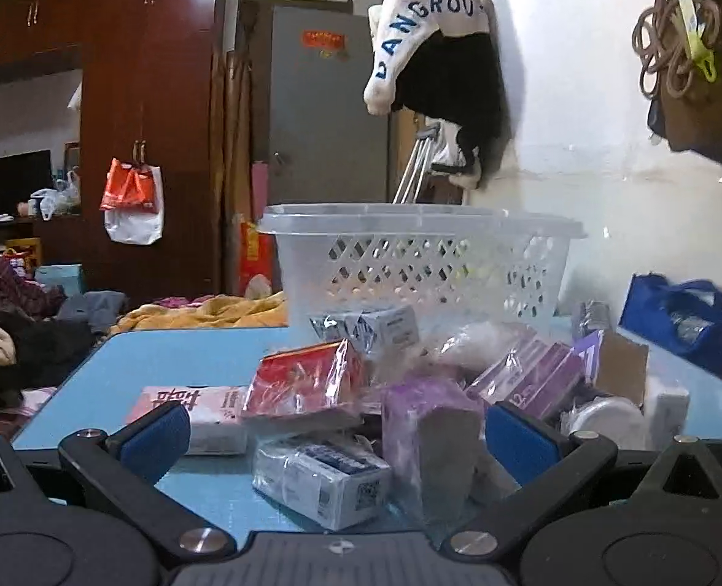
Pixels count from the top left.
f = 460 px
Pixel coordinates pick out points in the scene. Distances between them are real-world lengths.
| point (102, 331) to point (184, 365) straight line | 1.0 meters |
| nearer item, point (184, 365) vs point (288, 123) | point (184, 365) |
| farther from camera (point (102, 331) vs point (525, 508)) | point (102, 331) |
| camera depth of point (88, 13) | 1.9 meters |
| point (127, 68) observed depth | 2.1 meters |
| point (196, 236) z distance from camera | 2.4 meters |
